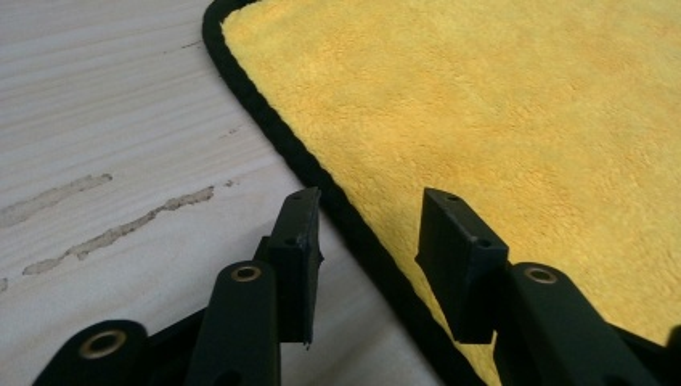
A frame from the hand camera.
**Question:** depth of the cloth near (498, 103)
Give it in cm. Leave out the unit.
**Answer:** 16.5

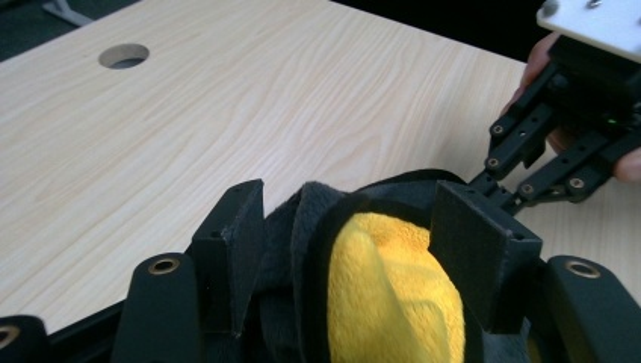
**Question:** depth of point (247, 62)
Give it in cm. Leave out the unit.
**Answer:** 35.4

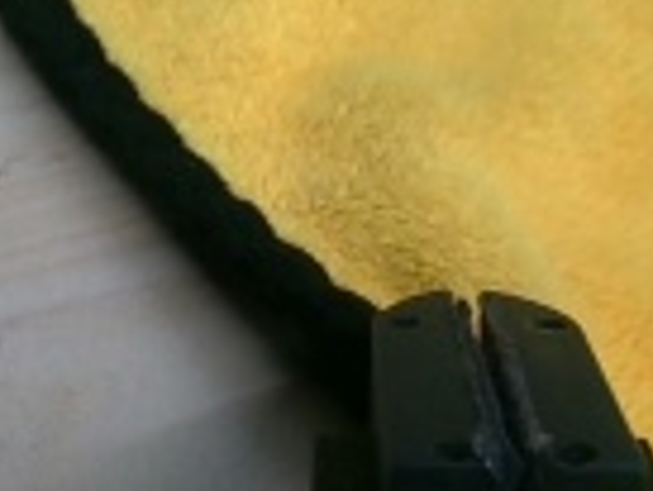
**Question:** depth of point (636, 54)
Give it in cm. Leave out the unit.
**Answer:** 17.7

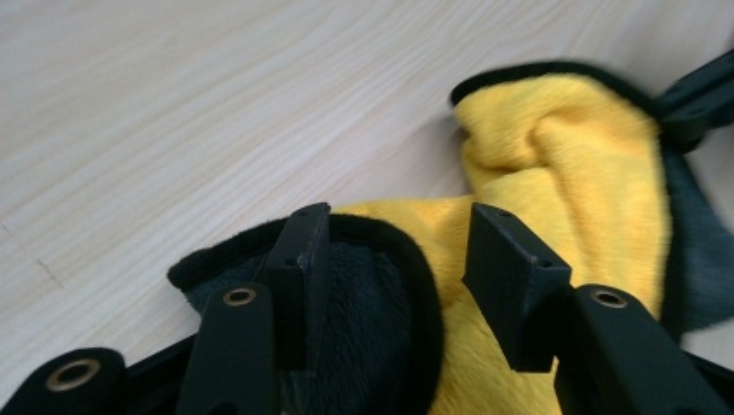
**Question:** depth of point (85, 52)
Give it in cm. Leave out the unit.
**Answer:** 23.2

